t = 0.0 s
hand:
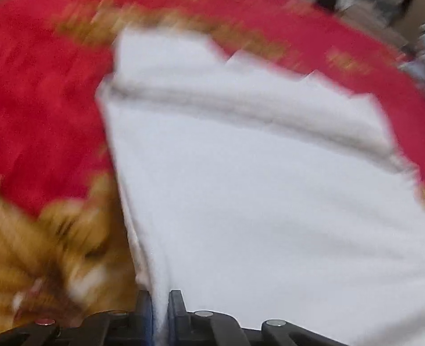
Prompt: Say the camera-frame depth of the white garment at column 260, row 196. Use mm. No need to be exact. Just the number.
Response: 311

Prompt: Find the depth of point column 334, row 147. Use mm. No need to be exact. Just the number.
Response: 449

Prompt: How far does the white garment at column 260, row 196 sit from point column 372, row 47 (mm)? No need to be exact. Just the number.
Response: 1567

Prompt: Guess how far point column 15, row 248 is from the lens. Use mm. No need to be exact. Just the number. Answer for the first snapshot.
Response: 217

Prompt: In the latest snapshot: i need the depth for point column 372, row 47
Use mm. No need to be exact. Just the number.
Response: 1483

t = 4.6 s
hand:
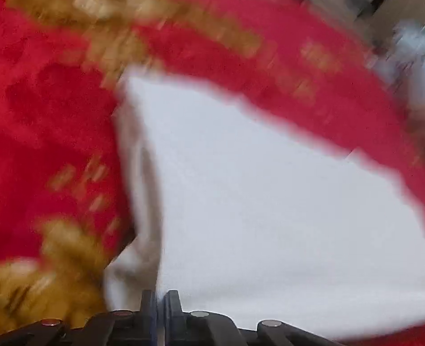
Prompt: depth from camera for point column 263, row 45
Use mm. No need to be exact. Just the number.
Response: 704

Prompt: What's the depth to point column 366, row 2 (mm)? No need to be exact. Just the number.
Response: 2032

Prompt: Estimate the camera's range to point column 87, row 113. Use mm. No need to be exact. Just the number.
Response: 288

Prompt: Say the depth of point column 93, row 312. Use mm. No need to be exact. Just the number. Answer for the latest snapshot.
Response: 187

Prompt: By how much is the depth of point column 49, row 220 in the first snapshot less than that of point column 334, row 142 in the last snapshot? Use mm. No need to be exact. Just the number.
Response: 307

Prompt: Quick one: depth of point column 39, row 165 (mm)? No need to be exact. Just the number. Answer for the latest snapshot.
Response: 228

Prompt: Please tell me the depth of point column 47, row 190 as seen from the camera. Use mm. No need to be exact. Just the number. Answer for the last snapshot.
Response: 218

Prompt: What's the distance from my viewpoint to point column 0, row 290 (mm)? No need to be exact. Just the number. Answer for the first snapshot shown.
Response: 189

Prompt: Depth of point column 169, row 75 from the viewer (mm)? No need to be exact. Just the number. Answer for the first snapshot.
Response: 424

